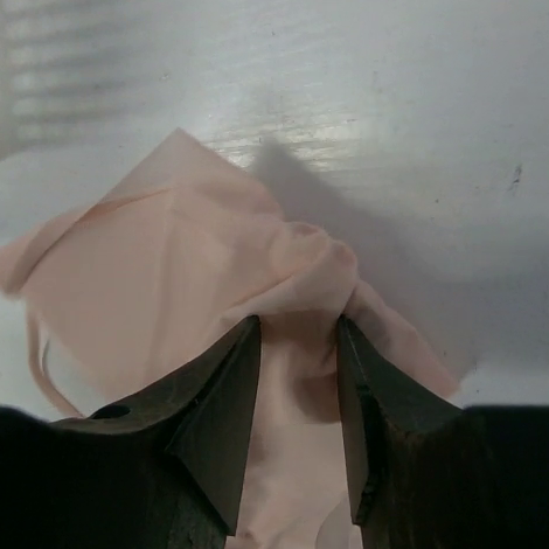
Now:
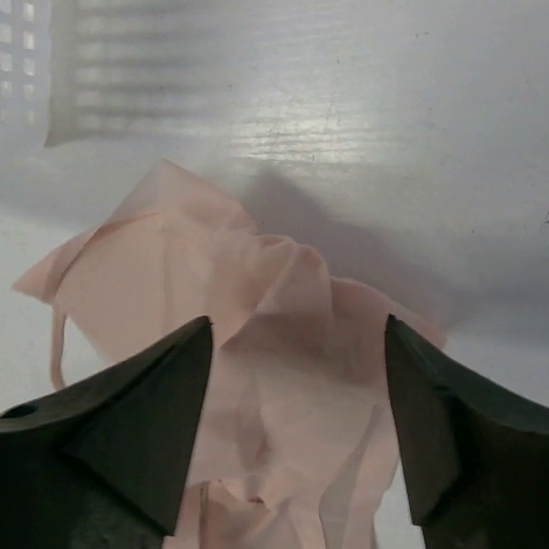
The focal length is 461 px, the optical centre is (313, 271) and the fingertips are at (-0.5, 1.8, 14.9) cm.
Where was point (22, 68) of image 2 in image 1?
out of view
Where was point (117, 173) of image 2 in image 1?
[62, 181]
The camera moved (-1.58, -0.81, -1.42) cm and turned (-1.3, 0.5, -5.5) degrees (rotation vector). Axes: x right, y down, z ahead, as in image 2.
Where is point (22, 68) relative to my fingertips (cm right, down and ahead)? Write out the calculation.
In image 1: out of view, so can't triangulate
Estimated depth ≈ 18.3 cm
Right of the camera ≈ -11.7 cm
Down from the camera ≈ -8.2 cm
From the fingertips = (right, down, depth) - fingertips = (-11.7, -8.2, 18.3) - (-0.5, 1.8, 14.9) = (-11.2, -10.0, 3.4) cm
Between the fingers? no
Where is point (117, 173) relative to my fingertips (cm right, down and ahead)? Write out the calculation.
In image 1: (62, 181)
Lens distortion: small
Without the rotation = (62, 181) rotated by (1.3, -0.5, 5.5) degrees = (66, 146)
Disparity in x = 66 - 117 = -51 px
Pixels from centre = 66 - 313 = -247 px
Depth = (focal length · move right - pixels from centre · move ahead) / disparity = (461 · (-1.58) - (-247) · (-1.42)) / (-51) = (-728.38 - 350.74) / (-51) = -1079.12 / (-51) = 21.2 cm
Right of the camera = (x - centre x) · depth / focal length = (117 - 313) · 21.2 / 461 = -9.0 cm
Down from the camera = (y - centre y) · depth / focal length = (173 - 271) · 21.2 / 461 = -4.5 cm
From the fingertips = (right, down, depth) - fingertips = (-9.0, -4.5, 21.2) - (-0.5, 1.8, 14.9) = (-8.5, -6.3, 6.3) cm
Between the fingers? no
